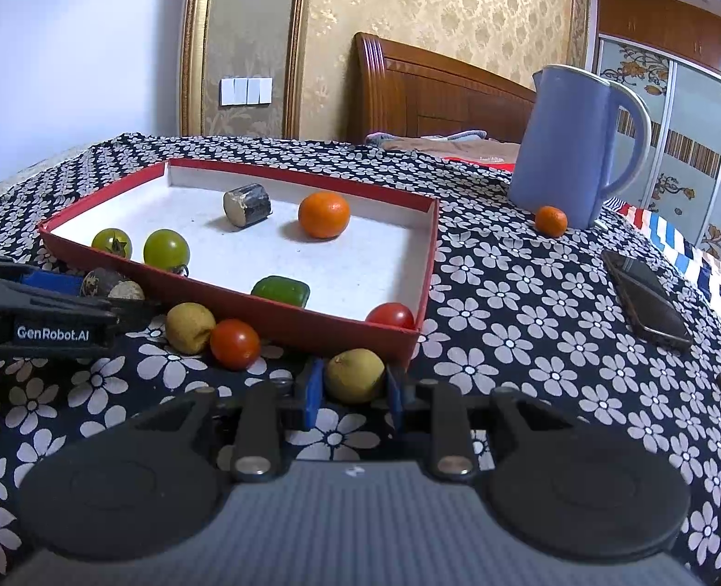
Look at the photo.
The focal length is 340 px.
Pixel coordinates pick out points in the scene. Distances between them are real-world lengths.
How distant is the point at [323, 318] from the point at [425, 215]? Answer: 19 cm.
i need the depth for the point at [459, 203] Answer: 42 cm.
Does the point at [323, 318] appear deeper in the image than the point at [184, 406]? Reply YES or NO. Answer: YES.
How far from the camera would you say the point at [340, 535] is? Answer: 4 cm.
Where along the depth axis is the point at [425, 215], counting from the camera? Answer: 31 cm.
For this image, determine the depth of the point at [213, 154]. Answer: 52 cm.
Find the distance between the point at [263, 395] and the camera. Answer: 9 cm.
